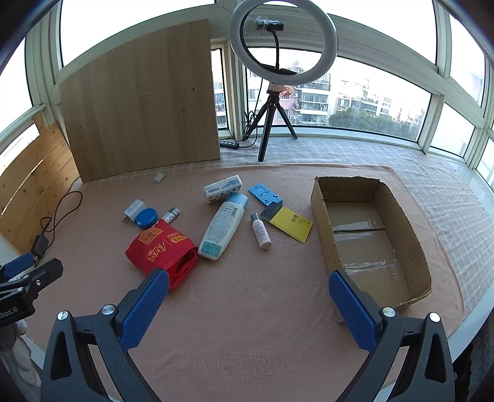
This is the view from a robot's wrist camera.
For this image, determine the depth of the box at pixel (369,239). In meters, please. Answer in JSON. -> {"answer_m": 0.309}
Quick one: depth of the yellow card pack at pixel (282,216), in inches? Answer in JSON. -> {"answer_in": 14.0}
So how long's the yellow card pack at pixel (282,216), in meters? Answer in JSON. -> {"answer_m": 0.094}
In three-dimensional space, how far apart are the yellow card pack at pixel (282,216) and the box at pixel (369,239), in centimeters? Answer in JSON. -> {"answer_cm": 18.1}
